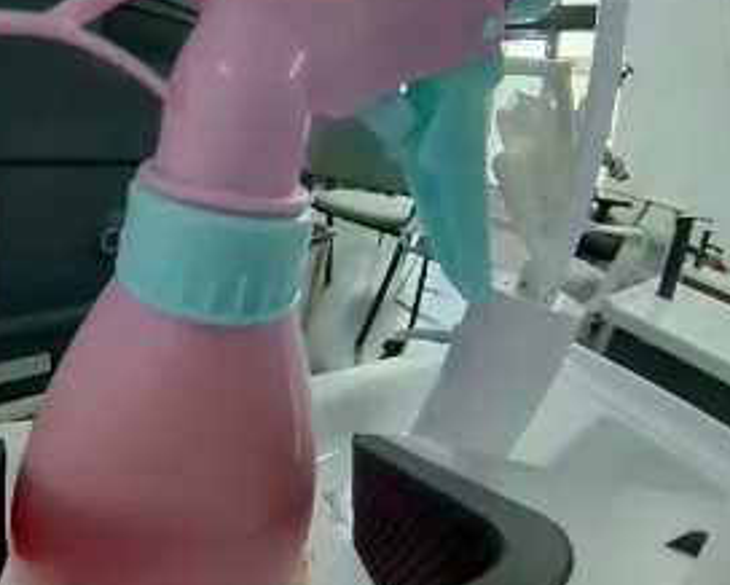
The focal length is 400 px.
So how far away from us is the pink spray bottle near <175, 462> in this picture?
approx. 64 millimetres

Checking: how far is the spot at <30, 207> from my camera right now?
approx. 207 millimetres

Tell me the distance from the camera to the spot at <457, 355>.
approx. 215 millimetres

